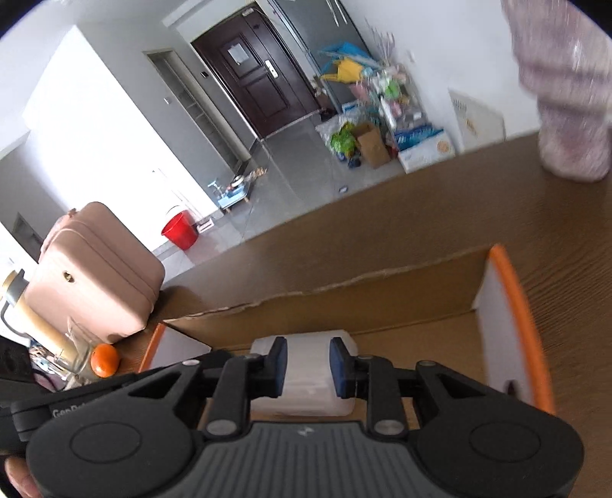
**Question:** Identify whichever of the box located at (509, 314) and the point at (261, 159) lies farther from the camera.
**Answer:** The point at (261, 159) is more distant.

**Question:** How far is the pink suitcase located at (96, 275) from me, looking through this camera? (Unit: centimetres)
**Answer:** Looks like 35 centimetres.

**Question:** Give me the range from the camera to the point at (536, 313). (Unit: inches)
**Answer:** 7 inches.

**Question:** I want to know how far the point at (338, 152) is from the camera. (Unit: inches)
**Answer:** Approximately 88 inches.

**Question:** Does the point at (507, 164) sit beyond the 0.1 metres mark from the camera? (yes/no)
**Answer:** Yes.

